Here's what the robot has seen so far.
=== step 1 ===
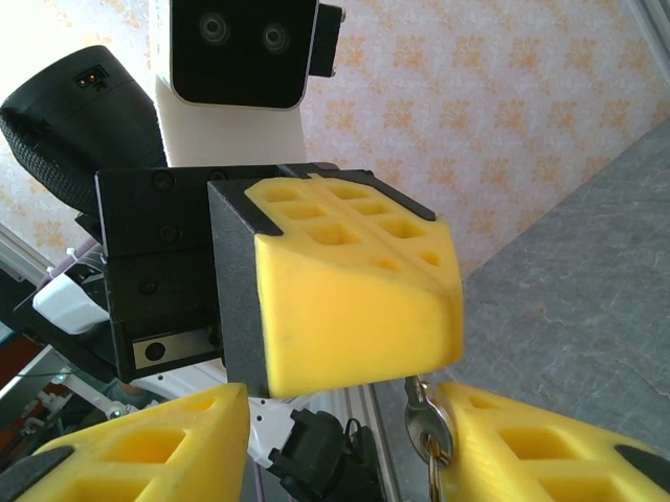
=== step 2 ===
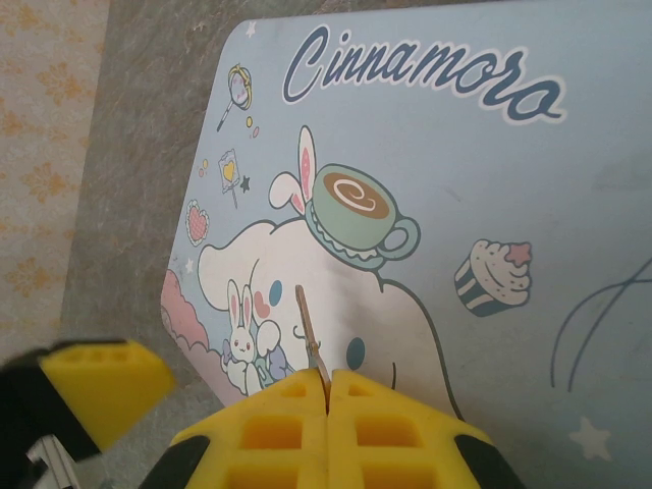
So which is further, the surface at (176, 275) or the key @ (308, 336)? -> the surface at (176, 275)
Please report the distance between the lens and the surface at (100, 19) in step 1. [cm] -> ~59.6 centimeters
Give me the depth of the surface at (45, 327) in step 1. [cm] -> ~40.1 centimeters
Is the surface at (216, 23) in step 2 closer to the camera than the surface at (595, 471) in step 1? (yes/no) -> no
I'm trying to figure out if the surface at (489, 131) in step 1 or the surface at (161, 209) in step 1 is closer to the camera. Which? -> the surface at (161, 209) in step 1
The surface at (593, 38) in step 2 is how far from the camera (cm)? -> ~6.8 centimeters
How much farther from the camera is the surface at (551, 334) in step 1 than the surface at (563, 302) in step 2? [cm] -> 43.0 centimeters
